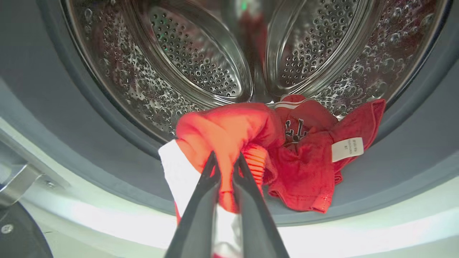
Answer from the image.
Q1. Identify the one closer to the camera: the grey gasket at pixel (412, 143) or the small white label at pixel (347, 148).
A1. Of the grey gasket at pixel (412, 143) and the small white label at pixel (347, 148), the camera is closer to the grey gasket.

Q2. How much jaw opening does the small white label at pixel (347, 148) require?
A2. The real width of the small white label at pixel (347, 148) is roughly 1.9 centimeters.

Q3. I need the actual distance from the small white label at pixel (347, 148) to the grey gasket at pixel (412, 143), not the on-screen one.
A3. The small white label at pixel (347, 148) and the grey gasket at pixel (412, 143) sit about 5.1 centimeters from each other.

